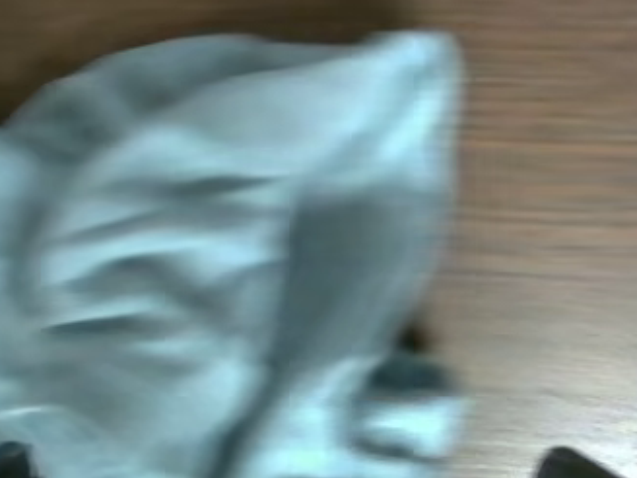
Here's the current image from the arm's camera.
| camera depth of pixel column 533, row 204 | 162 mm |
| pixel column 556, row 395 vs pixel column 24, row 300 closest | Pixel column 24, row 300 |
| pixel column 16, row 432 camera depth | 151 mm |
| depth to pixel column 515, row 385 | 176 mm |
